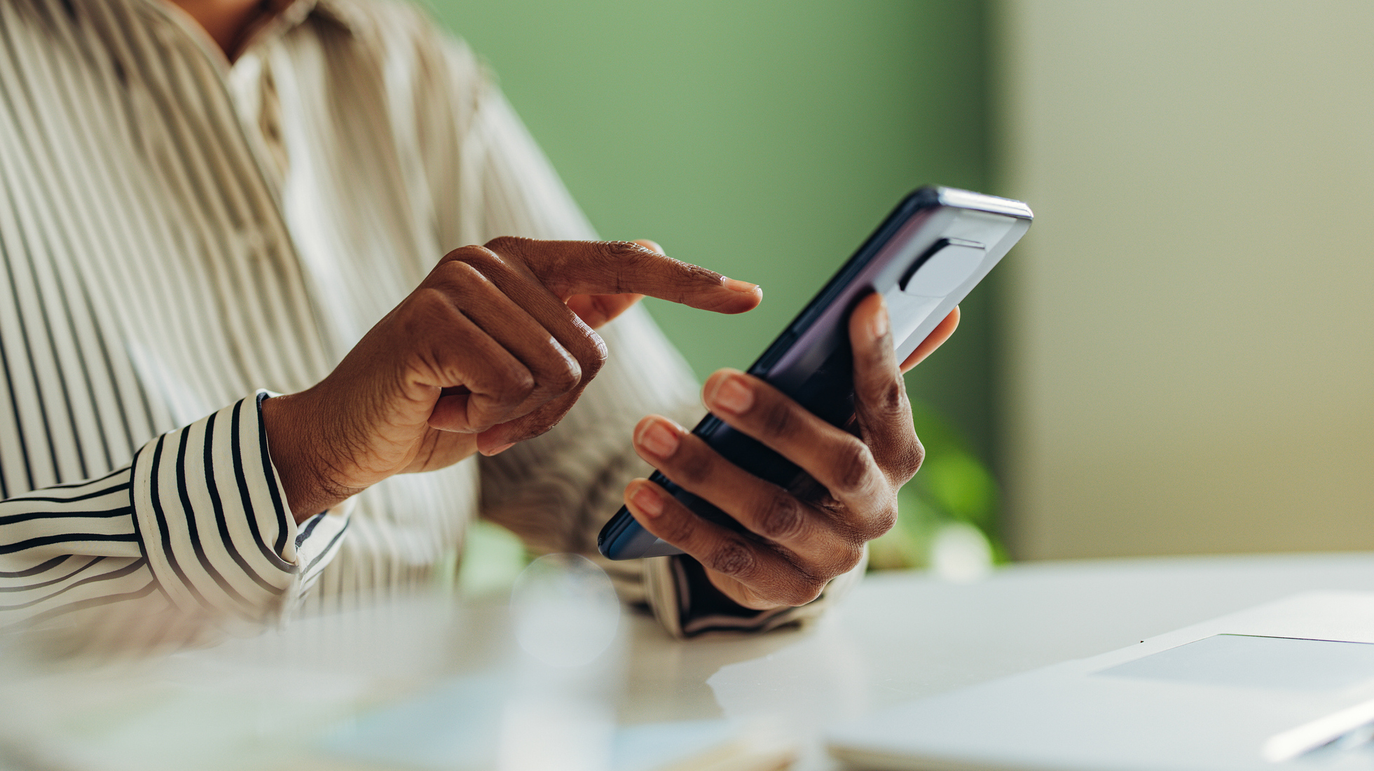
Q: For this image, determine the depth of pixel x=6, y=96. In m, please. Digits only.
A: 0.588
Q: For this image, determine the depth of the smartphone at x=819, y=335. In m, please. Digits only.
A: 0.359
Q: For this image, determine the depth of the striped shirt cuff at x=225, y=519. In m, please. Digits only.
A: 0.414
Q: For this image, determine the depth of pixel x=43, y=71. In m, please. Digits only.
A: 0.603
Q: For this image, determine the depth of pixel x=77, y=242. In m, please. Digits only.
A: 0.583
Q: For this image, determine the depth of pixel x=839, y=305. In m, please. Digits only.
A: 0.353
